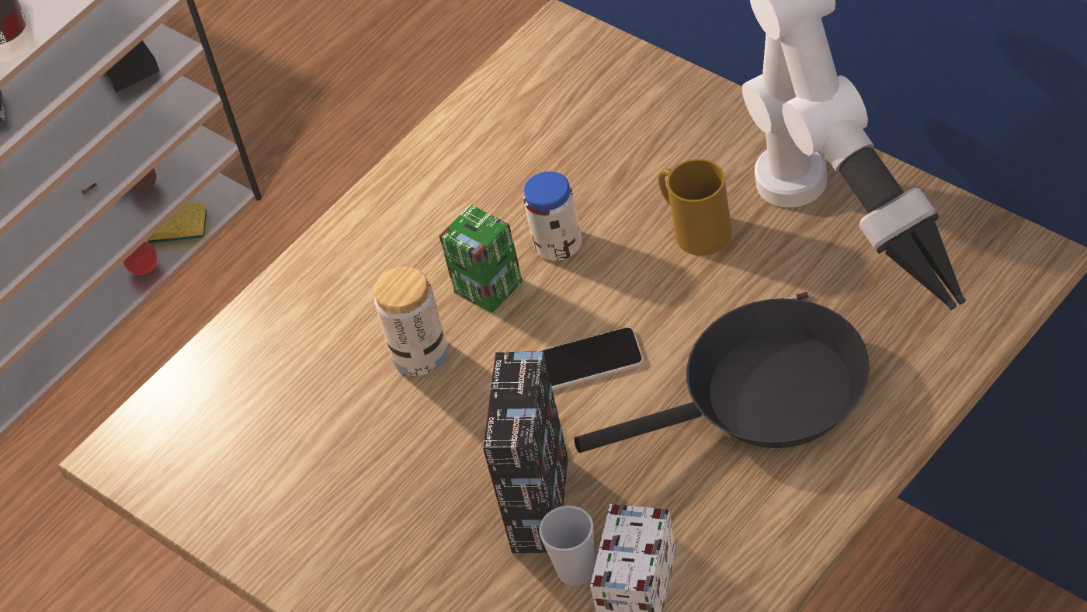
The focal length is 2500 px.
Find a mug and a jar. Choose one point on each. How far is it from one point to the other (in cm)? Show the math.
Mug: at (698, 206), depth ≈ 340.4 cm
Jar: at (411, 321), depth ≈ 332.4 cm
Offset across the image ≈ 41.7 cm
Depth offset = 340.4 - 332.4 = 8.0 cm
Straight-line distance = sqrt(offset across the image^2 + depth offset^2) = sqrt(41.7^2 + 8.0^2) = 42.5 cm
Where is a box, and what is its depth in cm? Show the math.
Position in the image: (524, 446)
Opposite edges: (502, 351), (541, 520)
Size in pixels = sqrt((541 - 502)^2 + (520 - 351)^2) = 173 px
True size ≈ 21.7 cm
Distance = focal length * true size / size in pixels = 2500 * 21.7 / 173 = 313.6 cm
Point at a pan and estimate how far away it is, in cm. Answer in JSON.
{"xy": [765, 377], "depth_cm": 332.5}
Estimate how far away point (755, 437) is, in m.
3.263
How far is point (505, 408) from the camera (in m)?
3.071
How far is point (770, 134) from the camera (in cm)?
344.1
